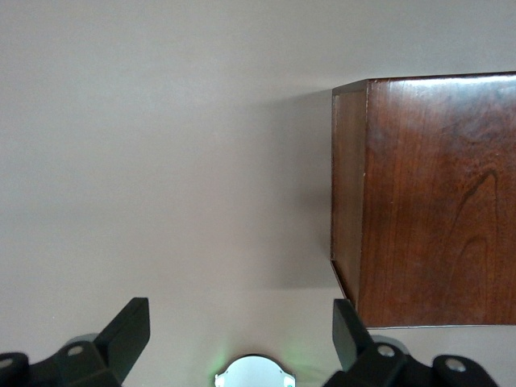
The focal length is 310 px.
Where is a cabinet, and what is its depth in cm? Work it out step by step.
Location: (426, 201)
Endpoints: (423, 76), (423, 325)
Size in the image = 325 - 76 = 249 px
Actual size: about 33.9 cm
Depth = focal length * actual size / size in the image = 310 * 33.9 / 249 = 42.2 cm
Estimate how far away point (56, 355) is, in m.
0.103
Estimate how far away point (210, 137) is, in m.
0.594
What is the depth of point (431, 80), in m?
0.360
